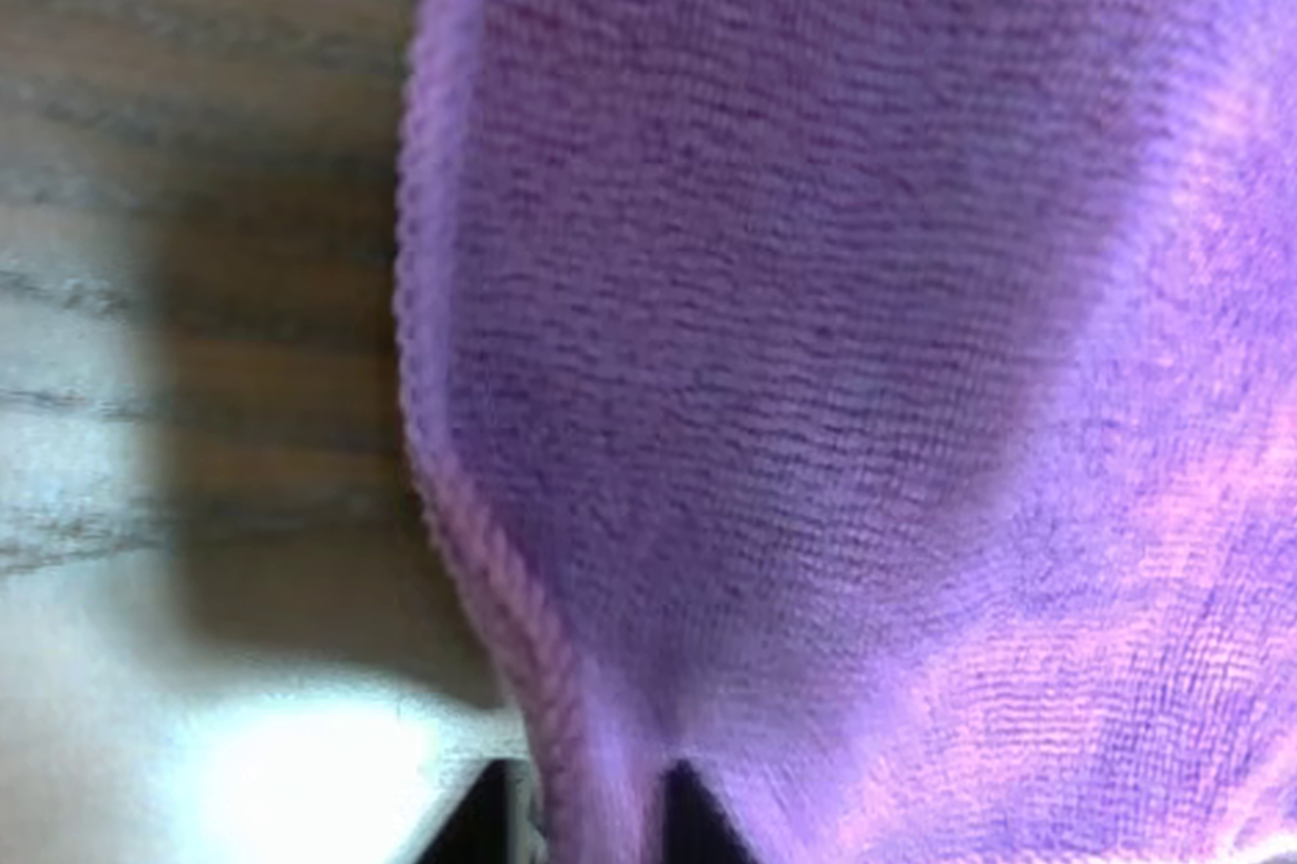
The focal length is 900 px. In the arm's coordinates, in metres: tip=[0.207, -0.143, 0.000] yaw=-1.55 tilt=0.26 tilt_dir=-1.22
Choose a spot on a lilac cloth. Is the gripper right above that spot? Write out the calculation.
Lilac cloth: pixel (931, 280)
Where the gripper would land: (561, 777)
Gap right in the picture: about 0.040 m
Gap up in the picture: about 0.052 m
Picture right, in the arm's axes = (cos(yaw), sin(yaw)) = (cos(-1.55), sin(-1.55)) = (0.021, -1.000)
Picture up, in the arm's axes = (-sin(yaw), cos(yaw)) = (1.000, 0.021)
Move = gap right * picture right + gap up * picture up = 0.040 * (0.021, -1.000) + 0.052 * (1.000, 0.021) = (0.053, -0.039) m
New position = tip + move = (0.207, -0.143) + (0.053, -0.039) = (0.260, -0.182) m
Distance to move = sqrt(0.053^2 + (-0.039)^2) = 0.066 m
Lined up (within 0.02 m)? 0.066 >= 0.02, so no
